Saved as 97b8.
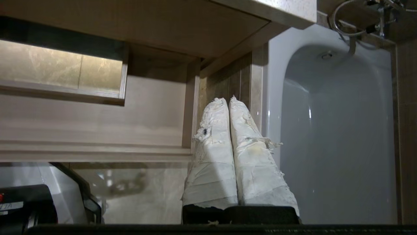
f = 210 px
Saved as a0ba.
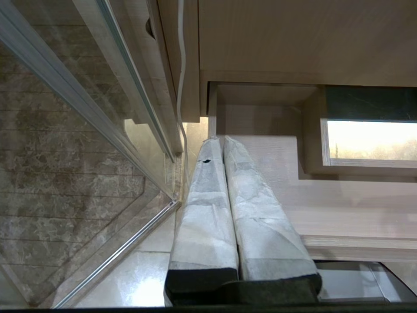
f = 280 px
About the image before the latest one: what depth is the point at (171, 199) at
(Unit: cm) 96.3
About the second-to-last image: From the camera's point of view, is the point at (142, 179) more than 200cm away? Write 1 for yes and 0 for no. 0
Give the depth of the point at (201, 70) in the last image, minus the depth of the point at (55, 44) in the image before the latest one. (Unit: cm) -13.4
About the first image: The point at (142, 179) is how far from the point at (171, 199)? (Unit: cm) 16.3
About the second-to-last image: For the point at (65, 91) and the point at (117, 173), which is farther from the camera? point at (117, 173)
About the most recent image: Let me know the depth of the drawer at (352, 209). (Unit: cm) 64.0
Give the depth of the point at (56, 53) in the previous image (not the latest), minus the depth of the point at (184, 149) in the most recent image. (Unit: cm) -19.4
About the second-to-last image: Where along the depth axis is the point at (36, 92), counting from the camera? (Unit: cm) 60.6
